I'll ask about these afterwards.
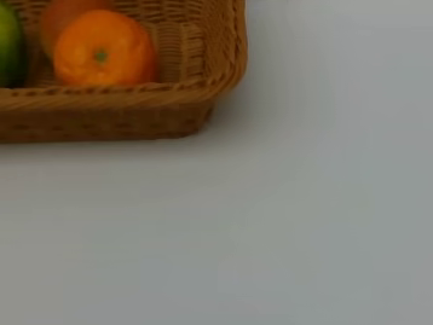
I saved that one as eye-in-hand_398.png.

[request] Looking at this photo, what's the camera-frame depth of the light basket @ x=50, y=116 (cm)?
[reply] 51.4 centimetres
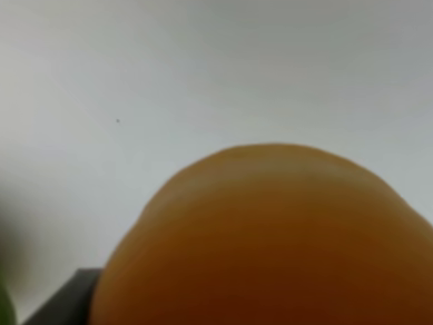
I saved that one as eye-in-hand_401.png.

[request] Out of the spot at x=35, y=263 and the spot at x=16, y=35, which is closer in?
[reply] the spot at x=16, y=35
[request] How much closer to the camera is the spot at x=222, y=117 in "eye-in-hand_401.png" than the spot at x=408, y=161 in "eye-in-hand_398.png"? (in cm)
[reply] 33.0 centimetres
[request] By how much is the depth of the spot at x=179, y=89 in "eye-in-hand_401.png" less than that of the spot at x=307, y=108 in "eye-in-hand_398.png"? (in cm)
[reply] 38.4 centimetres
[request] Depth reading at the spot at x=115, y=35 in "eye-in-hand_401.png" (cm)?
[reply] 18.6 centimetres
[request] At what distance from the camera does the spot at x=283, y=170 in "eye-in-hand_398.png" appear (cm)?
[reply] 52.6 centimetres
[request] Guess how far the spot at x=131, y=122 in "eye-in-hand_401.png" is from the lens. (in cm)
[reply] 19.8 centimetres
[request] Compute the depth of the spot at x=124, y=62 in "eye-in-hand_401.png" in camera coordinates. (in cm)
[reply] 19.0 centimetres
